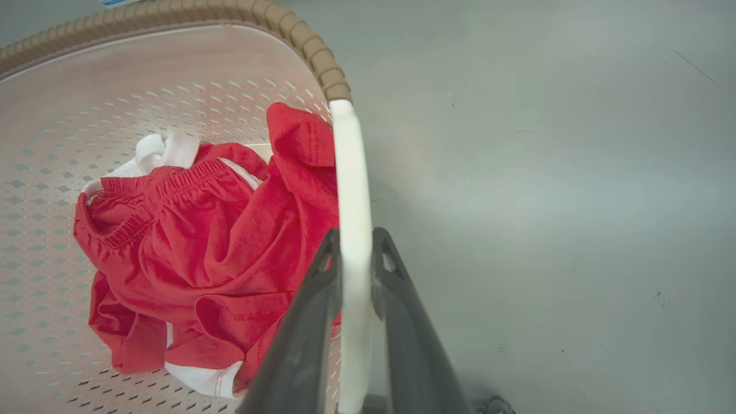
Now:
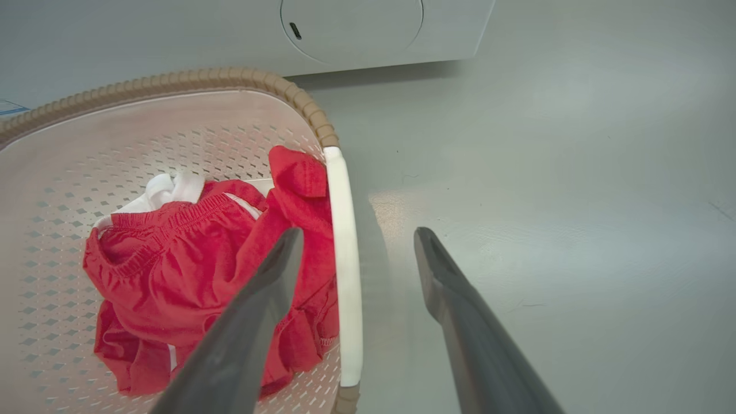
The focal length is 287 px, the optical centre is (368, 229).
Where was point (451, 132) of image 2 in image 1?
out of view
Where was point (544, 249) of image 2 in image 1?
[557, 88]
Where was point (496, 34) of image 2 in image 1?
out of view
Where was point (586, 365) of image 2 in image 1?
[578, 175]
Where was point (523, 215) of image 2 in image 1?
[543, 61]
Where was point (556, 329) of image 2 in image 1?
[558, 148]
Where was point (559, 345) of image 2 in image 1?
[558, 160]
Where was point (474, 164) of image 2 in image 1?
[508, 20]
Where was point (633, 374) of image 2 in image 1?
[614, 183]
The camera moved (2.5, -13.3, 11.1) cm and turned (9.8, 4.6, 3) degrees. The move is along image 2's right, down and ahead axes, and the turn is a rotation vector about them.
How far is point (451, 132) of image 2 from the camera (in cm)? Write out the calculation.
In image 1: out of view, so can't triangulate
Depth by eye ≈ 28.2 cm
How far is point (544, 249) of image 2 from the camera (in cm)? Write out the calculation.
In image 1: (557, 88)
Lens distortion: small
With the camera's turn undone = (557, 88) rotated by (-9.8, -4.6, -3) degrees = (509, 142)
Disparity in y = 142 - 249 = -107 px
Pixels from centre = 142 - 229 = -87 px
Depth = (focal length · move down - pixels from centre · move ahead) / disparity = (287 · (-13.3) - (-87) · 11.1) / (-107) = (-3817.1 - (-965.7)) / (-107) = -2851.4 / (-107) = 26.6 cm
